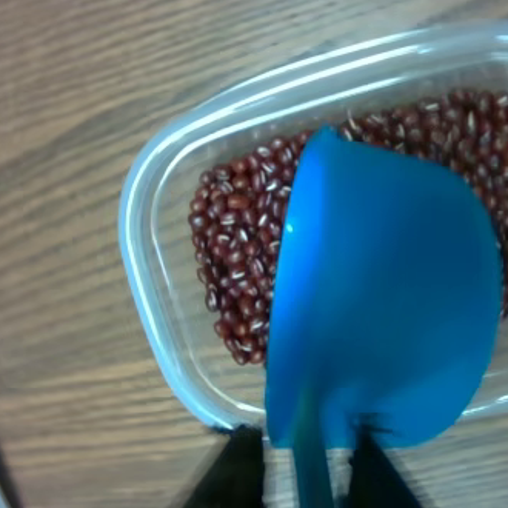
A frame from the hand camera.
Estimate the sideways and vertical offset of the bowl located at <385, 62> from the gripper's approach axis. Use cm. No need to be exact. It's 2 cm to the right and 7 cm up.
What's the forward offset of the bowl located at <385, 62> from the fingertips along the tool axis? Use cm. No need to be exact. Estimated 8 cm.
